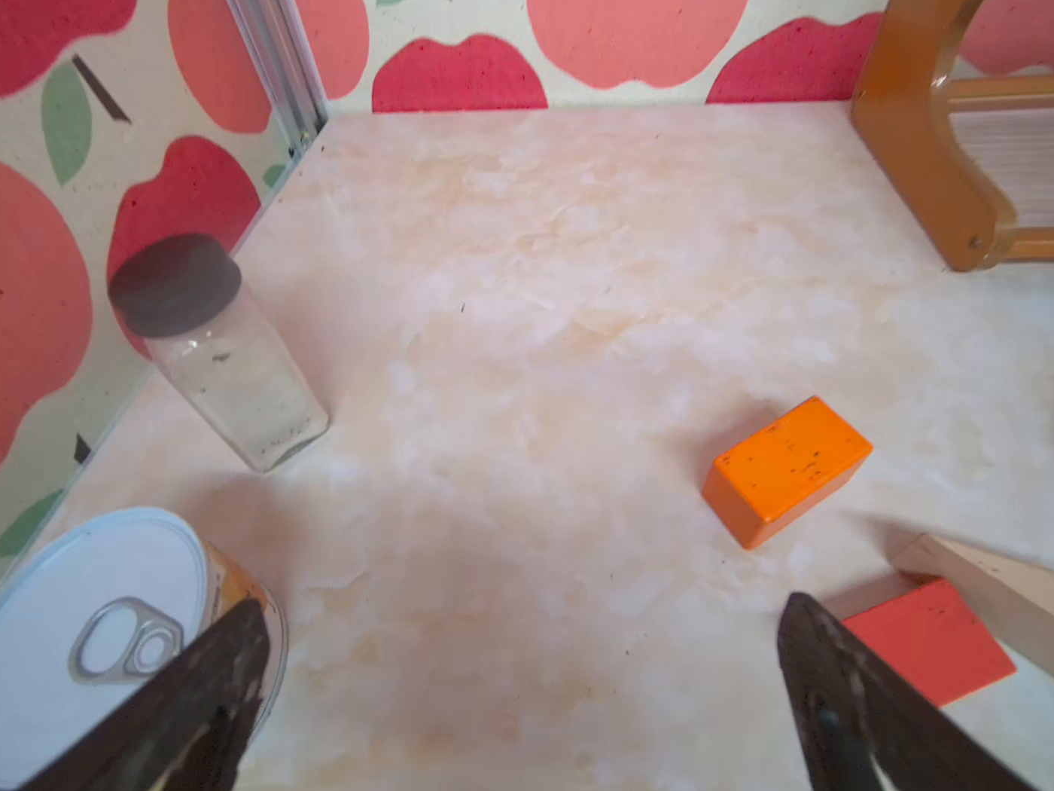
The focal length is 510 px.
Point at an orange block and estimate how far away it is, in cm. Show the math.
Location: (799, 459)
Edge pixels: (718, 515), (846, 423)
Span in pixels = sqrt((846 - 718)^2 + (515 - 423)^2) = 158 px
Physical span ≈ 6.4 cm
Depth = focal length * physical span / span in pixels = 510 * 6.4 / 158 = 20.7 cm
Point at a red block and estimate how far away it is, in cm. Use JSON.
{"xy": [924, 632], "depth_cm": 17.5}
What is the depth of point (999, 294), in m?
0.285
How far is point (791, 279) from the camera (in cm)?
30.7
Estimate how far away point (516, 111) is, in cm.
47.3
